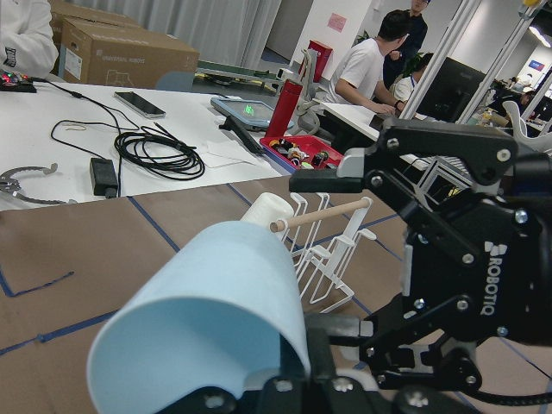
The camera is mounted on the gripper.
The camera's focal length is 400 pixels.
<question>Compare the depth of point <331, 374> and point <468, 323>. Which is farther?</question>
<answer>Point <468, 323>.</answer>
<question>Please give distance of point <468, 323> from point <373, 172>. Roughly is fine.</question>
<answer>3 in.</answer>
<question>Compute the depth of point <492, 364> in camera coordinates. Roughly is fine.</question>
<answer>28 in.</answer>
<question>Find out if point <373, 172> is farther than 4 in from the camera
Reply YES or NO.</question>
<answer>YES.</answer>
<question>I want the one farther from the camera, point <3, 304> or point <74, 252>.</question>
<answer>Point <74, 252>.</answer>
